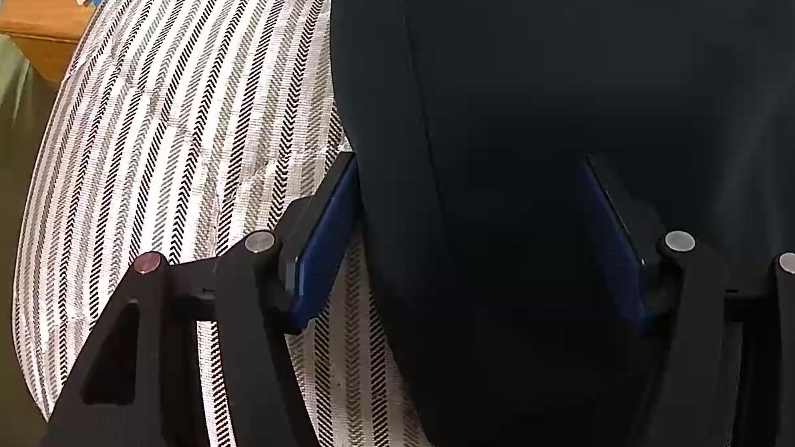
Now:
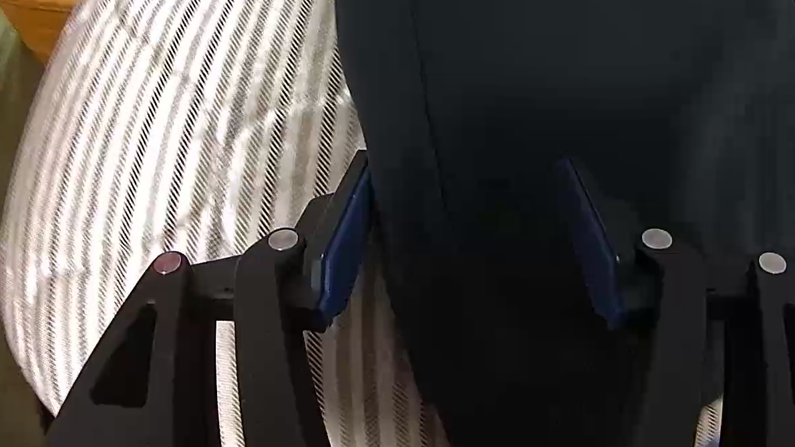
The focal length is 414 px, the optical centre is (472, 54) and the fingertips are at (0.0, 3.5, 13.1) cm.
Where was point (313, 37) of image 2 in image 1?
[311, 79]
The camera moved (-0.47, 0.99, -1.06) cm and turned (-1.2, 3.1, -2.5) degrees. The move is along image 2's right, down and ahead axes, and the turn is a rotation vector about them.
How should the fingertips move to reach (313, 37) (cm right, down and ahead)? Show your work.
In image 1: (311, 79)
Lens distortion: small
Without the rotation = (311, 79) rotated by (1.2, -3.1, 2.5) degrees = (284, 63)
Parallax in x = 284 - 313 = -29 px
Pixels from centre = 284 - 472 = -188 px
Depth = (focal length * move right - pixels from centre * move ahead) / parallax = (414 * (-0.47) - (-188) * (-1.06)) / (-29) = (-194.58 - 199.28) / (-29) = -393.86 / (-29) = 13.6 cm
Right of the camera ~ -5.5 cm
Down from the camera ~ -0.6 cm
Offset = (right, down, depth) - fingertips = (-5.5, -0.6, 13.6) - (0.0, 3.5, 13.1) = (-5.5, -4.1, 0.5) cm
Would closing now pinch that exact spot? no
